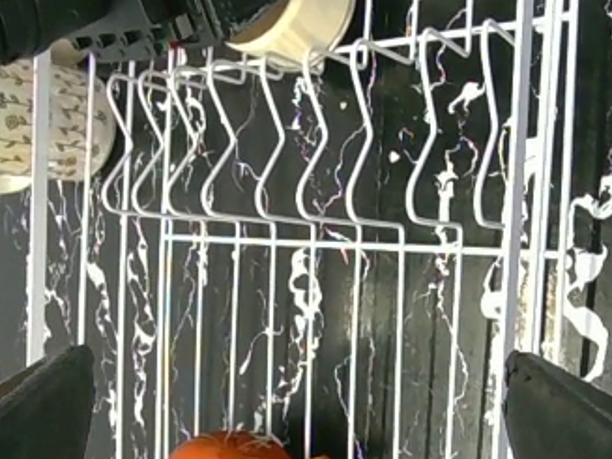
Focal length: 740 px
Along the viewing direction, how far away is the spot at pixel x=27, y=192, in centimeters? Number only. 66.2
does the spot at pixel x=597, y=212 sit further than 24cm away from the lens
Write 1 for yes and 0 for no. 1
Give me the range from the camera to the spot at pixel x=58, y=310. In centimeters, please. Number only. 62.3
So how far away from us is the spot at pixel x=431, y=173 in this picture, in centimeters? Number only. 40.2
Of the two, the spot at pixel x=262, y=36 and the spot at pixel x=320, y=272, which is closest to the camera? spot at pixel x=262, y=36
Tell me how far into the scene the spot at pixel x=377, y=201 sits, measured from the camera. In centimeters, please. Number only. 42.4
Straight-line distance, the spot at pixel x=262, y=36 to the spot at pixel x=58, y=310, in centimeters? Number only. 35.0
